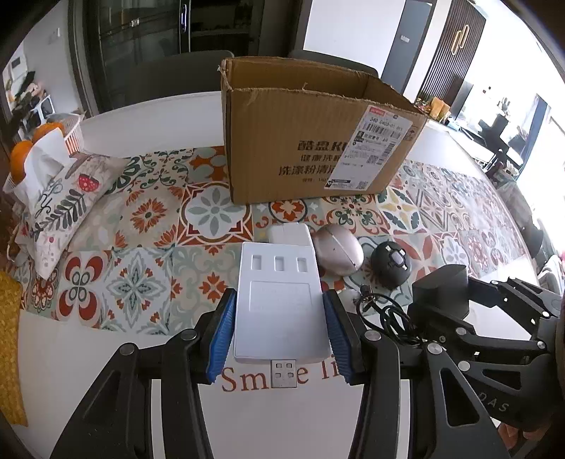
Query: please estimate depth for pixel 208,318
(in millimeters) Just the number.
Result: 89
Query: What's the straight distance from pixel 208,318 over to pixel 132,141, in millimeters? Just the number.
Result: 425
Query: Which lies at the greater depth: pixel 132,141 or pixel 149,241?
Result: pixel 132,141
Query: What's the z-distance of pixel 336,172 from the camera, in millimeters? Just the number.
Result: 247
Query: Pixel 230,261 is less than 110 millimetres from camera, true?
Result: nope
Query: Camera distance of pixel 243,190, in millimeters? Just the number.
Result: 244
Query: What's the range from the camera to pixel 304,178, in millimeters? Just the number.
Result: 245
